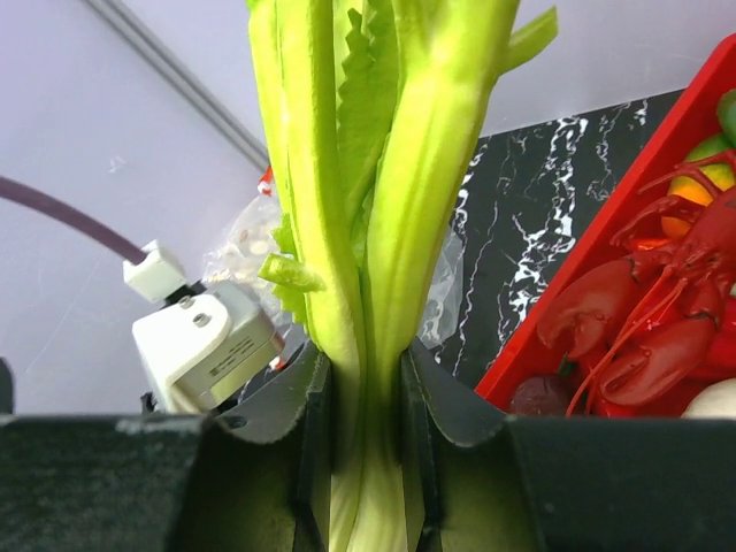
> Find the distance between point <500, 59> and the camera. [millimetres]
94 millimetres
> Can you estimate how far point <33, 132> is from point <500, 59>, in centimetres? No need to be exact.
71 centimetres
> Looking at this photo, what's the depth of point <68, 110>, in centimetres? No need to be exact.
62 centimetres
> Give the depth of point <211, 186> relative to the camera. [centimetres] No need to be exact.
79 centimetres
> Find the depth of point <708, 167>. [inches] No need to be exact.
14 inches
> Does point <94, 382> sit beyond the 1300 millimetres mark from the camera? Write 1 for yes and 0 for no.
0
